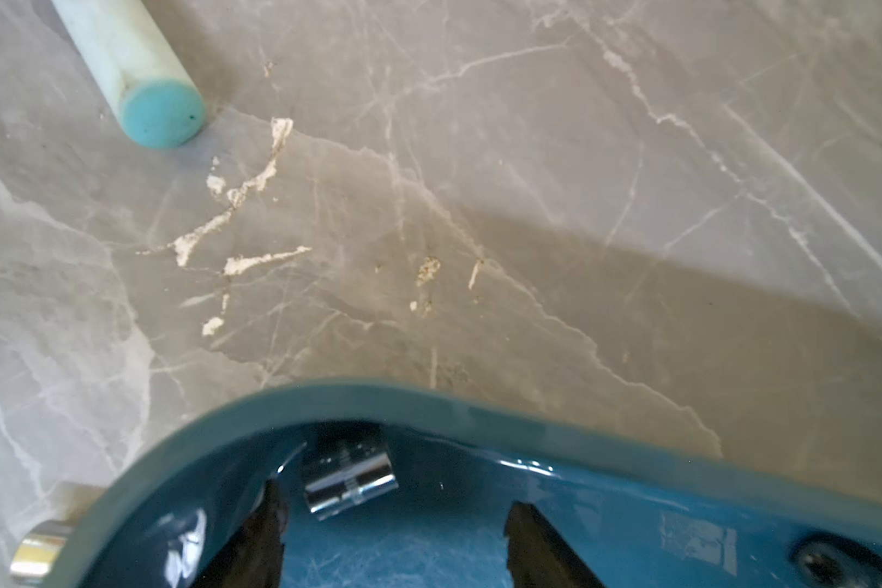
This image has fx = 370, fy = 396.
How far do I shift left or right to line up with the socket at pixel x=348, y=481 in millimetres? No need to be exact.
Left 12 mm.
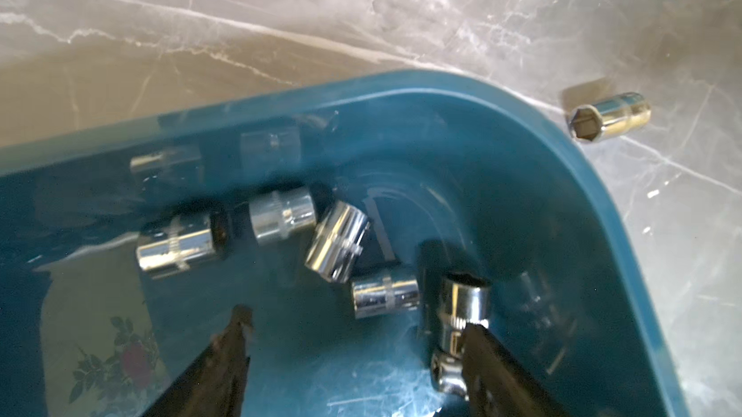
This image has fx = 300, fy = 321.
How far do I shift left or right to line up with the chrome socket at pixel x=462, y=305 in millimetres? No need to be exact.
Right 41 mm.
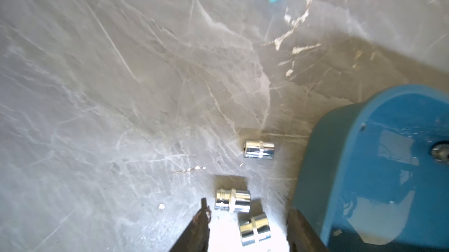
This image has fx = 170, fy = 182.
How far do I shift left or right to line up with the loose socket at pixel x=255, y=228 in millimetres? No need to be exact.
Right 8 mm.
